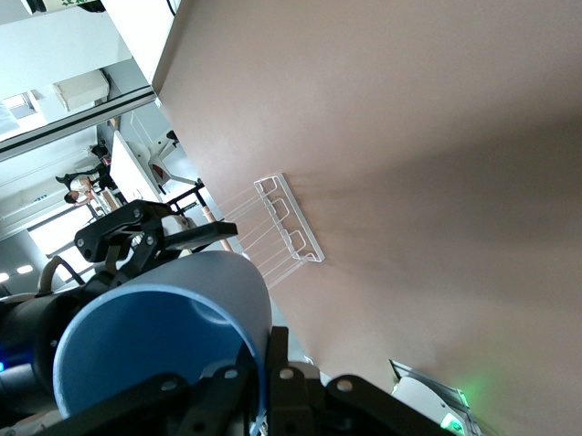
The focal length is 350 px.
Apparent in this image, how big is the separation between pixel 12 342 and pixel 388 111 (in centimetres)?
45.7

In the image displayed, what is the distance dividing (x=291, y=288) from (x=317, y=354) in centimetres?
33.6

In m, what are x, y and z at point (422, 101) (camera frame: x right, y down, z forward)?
(0.161, -0.142, 0.429)

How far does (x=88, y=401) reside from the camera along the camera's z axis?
0.145 metres

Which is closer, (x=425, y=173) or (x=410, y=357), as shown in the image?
(x=425, y=173)

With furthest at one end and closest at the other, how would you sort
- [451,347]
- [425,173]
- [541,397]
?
1. [451,347]
2. [541,397]
3. [425,173]

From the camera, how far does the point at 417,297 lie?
642mm

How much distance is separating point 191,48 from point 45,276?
698 mm

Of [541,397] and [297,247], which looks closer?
[541,397]

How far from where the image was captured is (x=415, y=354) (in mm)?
759

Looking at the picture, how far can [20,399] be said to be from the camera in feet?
0.706

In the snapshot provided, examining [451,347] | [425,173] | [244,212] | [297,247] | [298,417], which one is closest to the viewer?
[298,417]

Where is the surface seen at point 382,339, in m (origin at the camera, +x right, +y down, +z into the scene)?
(0.219, 0.291, 0.842)

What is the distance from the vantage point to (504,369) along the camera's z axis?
562 mm

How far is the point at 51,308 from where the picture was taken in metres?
0.233

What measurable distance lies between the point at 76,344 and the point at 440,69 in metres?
0.415

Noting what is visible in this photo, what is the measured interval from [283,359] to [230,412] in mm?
40

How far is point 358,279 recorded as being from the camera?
30.64 inches

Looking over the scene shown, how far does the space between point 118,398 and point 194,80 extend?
2.984ft

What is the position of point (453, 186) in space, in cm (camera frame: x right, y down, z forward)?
(21.1, -4.0, 45.7)

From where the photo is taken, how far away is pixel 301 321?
1.258 metres

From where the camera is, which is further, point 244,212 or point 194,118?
point 244,212

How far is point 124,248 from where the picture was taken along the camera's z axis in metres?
0.254
